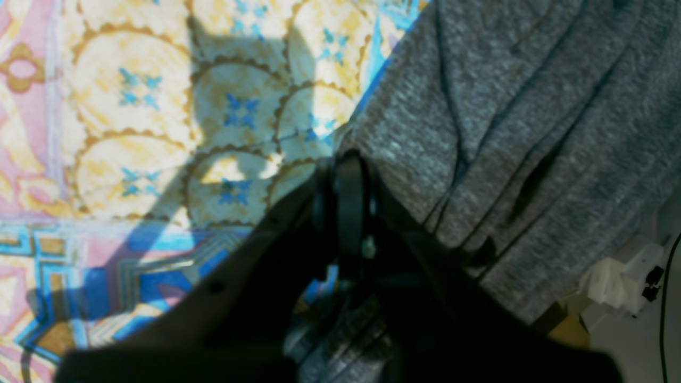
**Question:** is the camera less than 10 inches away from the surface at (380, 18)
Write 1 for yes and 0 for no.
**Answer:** 1

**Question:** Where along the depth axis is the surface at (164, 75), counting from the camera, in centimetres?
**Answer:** 9.0 centimetres

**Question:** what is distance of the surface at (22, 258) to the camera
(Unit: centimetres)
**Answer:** 9.2 centimetres

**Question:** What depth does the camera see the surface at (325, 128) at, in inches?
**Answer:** 4.5 inches

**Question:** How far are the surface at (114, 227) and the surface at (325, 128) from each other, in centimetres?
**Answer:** 8.3 centimetres

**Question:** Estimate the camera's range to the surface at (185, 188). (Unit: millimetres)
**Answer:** 103 millimetres

